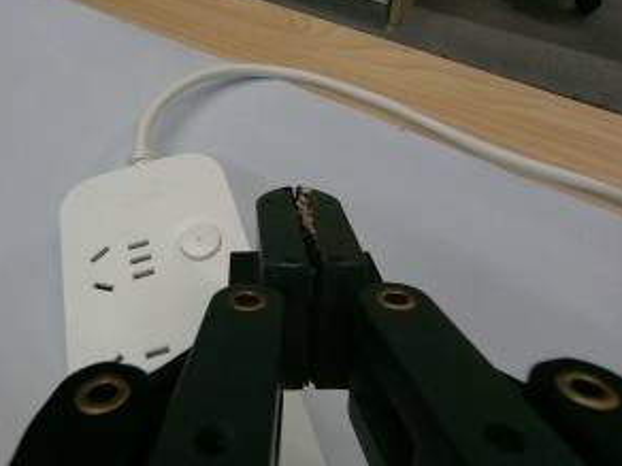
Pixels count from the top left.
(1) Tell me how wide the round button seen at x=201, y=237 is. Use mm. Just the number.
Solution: 14
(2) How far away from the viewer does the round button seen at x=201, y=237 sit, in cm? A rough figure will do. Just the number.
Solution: 17
